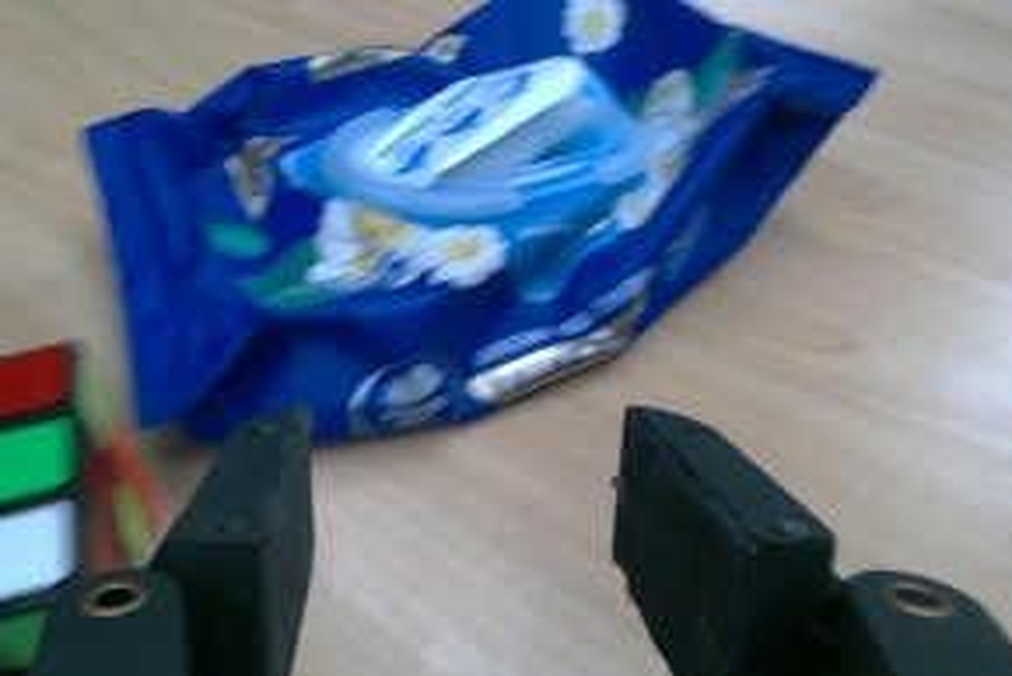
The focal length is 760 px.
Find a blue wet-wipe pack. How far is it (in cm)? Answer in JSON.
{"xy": [414, 222], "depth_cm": 20.0}
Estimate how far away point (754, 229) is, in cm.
22.8
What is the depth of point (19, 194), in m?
0.276
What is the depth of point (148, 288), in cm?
20.1
